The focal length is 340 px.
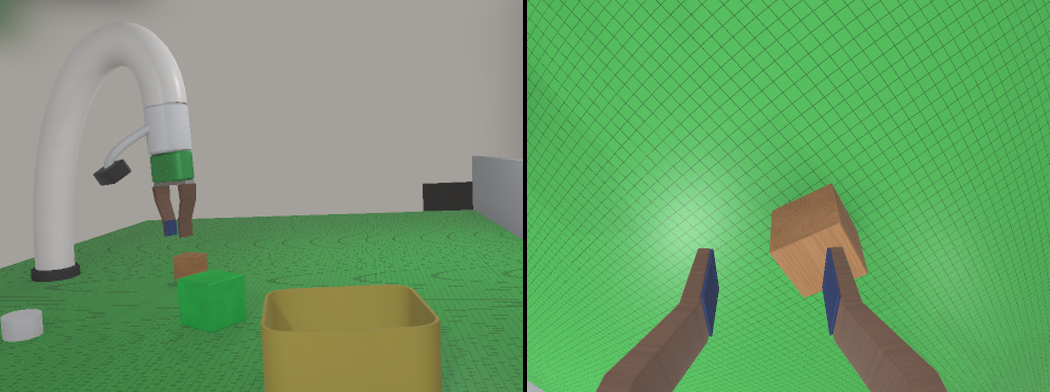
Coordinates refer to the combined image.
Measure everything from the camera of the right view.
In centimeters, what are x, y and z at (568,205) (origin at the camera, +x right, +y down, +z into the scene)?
(-17.0, 0.8, 22.4)

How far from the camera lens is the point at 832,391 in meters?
0.368

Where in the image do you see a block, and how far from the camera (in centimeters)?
(811, 238), 18.3 centimeters

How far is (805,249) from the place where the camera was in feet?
0.615

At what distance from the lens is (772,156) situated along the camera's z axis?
0.674 ft

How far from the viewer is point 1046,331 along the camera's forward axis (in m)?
0.332

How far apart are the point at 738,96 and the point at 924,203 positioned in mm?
143

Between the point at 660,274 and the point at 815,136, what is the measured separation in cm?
16.8

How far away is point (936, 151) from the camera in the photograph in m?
0.204

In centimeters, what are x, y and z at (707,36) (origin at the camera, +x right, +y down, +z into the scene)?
(-4.3, -8.7, 16.7)

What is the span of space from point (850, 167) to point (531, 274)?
32.0 centimetres

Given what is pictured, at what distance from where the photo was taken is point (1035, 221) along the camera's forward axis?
0.236m

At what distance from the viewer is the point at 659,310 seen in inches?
11.23

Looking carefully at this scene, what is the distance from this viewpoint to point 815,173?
0.695 ft
